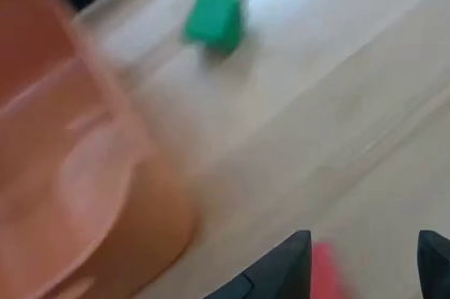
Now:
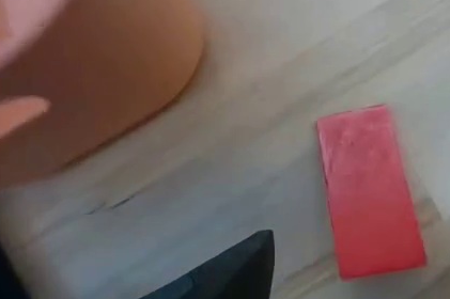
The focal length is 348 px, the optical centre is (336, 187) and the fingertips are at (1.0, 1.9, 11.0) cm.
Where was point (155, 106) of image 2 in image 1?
[163, 265]
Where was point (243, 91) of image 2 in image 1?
[226, 243]
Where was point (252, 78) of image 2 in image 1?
[233, 233]
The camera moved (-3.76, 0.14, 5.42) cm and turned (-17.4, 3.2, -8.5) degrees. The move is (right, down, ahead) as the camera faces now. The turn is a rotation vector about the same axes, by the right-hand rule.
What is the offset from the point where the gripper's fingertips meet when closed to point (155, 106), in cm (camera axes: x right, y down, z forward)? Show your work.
Same point in image 1: (163, 265)
Lens distortion: small, but the shift is too small to rely on once the turn is undone
Depth: about 13.7 cm
Right of the camera = (x - centre x) * depth / focal length = (155 - 336) * 13.7 / 348 = -7.1 cm
Down from the camera = (y - centre y) * depth / focal length = (106 - 187) * 13.7 / 348 = -3.2 cm
Offset = (right, down, depth) - fingertips = (-7.1, -3.2, 13.7) - (1.0, 1.9, 11.0) = (-8.1, -5.1, 2.7) cm
Between the fingers? no
